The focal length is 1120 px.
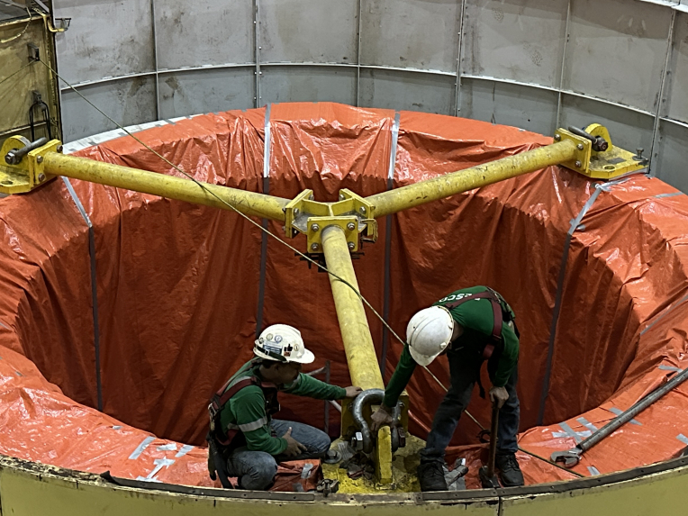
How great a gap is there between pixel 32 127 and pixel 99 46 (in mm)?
1000

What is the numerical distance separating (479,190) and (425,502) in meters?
4.90

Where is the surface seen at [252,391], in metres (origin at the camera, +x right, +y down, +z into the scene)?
(-0.42, 0.61, 5.18)

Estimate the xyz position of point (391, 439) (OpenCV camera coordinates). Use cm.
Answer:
(21, 82, 513)

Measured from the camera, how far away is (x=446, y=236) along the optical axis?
28.7 feet

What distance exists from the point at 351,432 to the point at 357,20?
607cm

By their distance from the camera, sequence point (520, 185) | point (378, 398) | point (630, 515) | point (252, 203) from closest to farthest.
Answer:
point (630, 515), point (378, 398), point (252, 203), point (520, 185)

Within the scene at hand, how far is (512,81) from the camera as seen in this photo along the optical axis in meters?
10.1

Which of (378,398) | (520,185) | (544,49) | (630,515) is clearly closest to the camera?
(630,515)

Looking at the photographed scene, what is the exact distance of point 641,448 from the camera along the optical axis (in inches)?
215

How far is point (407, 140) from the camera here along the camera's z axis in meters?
8.84

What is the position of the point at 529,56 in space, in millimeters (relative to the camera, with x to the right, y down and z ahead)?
(1658, -1798, 9926)

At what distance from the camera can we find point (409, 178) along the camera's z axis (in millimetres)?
8713

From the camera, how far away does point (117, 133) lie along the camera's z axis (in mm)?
8715

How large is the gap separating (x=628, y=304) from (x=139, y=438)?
351 centimetres

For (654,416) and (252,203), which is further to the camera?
(252,203)

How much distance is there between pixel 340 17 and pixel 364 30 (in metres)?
0.25

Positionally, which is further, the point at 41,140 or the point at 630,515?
the point at 41,140

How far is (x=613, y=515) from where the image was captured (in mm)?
3976

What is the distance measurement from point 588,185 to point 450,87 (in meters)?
2.64

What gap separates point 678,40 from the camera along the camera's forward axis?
353 inches

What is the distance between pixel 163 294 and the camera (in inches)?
343

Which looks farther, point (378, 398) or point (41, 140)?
point (41, 140)
